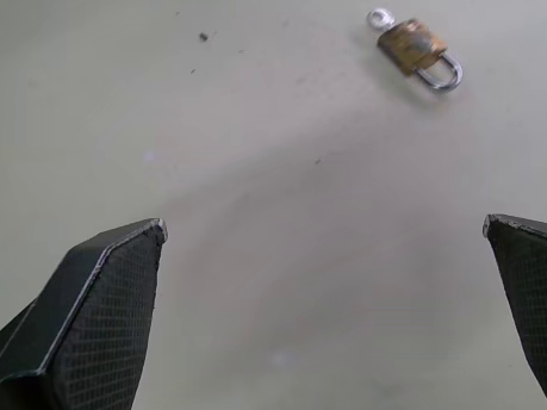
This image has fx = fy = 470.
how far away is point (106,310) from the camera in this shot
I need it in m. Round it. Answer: It's 0.07 m away.
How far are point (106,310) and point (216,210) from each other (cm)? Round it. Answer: About 9 cm.
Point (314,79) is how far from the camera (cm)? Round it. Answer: Somewhere near 19 cm.
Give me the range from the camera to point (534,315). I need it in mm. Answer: Roughly 82 mm from the viewpoint.
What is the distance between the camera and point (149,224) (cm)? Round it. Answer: It's about 9 cm away.
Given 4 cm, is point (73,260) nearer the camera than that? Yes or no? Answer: no
